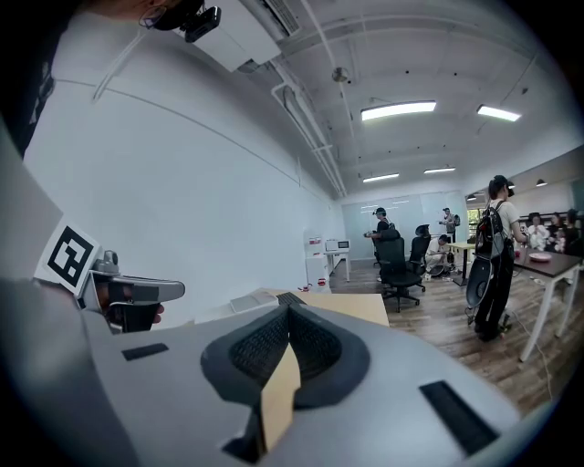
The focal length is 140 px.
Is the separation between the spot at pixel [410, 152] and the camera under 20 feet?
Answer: Yes
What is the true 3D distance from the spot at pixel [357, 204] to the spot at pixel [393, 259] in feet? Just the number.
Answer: 11.0
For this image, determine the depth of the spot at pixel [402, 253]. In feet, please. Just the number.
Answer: 5.9
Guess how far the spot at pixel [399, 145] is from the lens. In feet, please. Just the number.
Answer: 9.6
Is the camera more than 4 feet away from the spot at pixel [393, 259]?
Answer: Yes
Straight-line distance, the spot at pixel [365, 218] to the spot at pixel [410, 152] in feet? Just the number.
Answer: 8.7
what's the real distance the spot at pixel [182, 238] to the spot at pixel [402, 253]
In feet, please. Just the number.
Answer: 8.5
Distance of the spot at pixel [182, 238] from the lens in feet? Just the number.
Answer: 2.2
